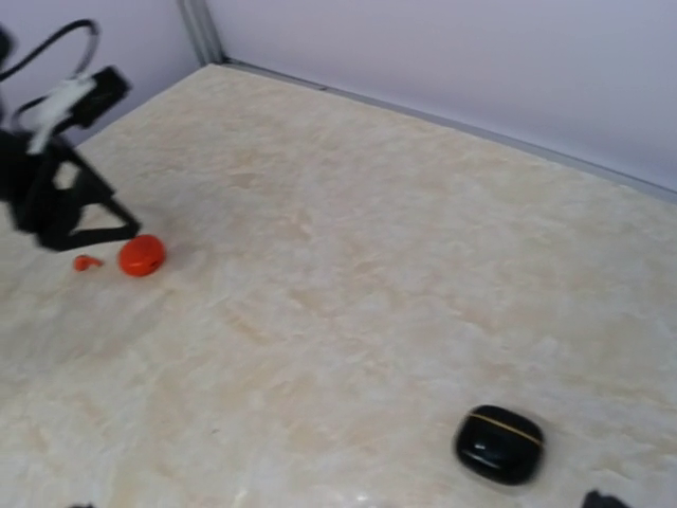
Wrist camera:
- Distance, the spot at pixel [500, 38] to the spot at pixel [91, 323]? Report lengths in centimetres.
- Going straight from the spot at pixel [500, 38] to the spot at pixel [91, 323] covers 49.4 centimetres.
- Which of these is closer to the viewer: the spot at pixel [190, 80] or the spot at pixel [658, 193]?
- Between the spot at pixel [190, 80] and the spot at pixel [658, 193], the one closer to the camera is the spot at pixel [658, 193].
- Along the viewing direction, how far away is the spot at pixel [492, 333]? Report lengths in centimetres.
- The spot at pixel [492, 333] has a depth from the camera of 39.2 centimetres.
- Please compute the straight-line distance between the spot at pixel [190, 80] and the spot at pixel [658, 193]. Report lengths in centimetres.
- Between the spot at pixel [190, 80] and the spot at pixel [658, 193], the distance is 69.7 centimetres.
